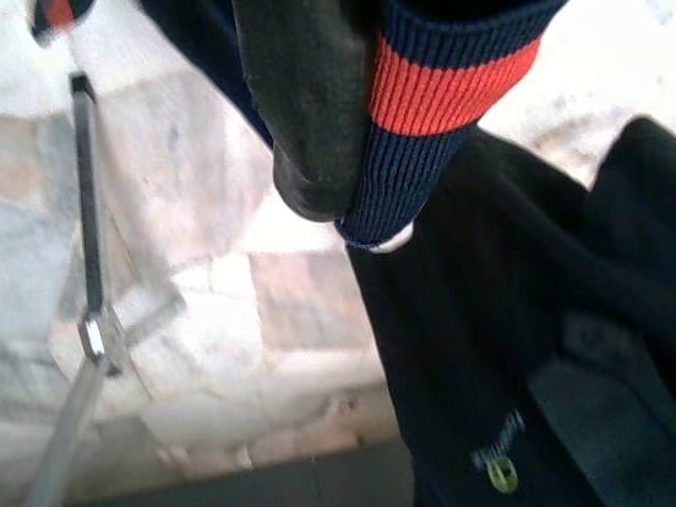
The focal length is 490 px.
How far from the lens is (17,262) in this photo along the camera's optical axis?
808 millimetres

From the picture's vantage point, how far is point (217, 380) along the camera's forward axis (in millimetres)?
1030

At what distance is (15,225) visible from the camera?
774 millimetres

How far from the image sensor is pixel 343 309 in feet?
3.289

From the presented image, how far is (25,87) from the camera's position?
0.670 metres

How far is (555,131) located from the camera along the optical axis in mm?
876

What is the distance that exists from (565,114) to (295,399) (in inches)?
31.60

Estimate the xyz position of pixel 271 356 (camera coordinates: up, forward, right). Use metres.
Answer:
(-0.215, 1.028, -0.139)

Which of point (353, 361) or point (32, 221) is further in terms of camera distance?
point (353, 361)

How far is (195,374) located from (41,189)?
46.0 centimetres

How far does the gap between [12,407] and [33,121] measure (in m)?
0.584

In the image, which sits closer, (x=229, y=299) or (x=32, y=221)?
(x=32, y=221)

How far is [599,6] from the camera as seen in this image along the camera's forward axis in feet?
2.491

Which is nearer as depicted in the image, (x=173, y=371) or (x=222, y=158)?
(x=222, y=158)

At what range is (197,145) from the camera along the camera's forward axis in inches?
30.06

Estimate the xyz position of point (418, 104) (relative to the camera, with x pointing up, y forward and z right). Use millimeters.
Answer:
(18, 59, 10)
